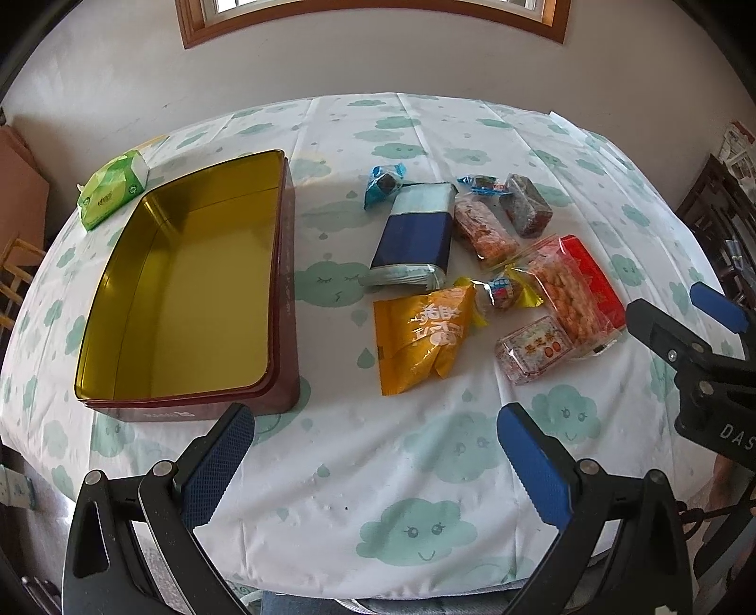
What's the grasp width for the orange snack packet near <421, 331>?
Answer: 6 centimeters
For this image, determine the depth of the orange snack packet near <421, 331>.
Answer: 17 centimeters
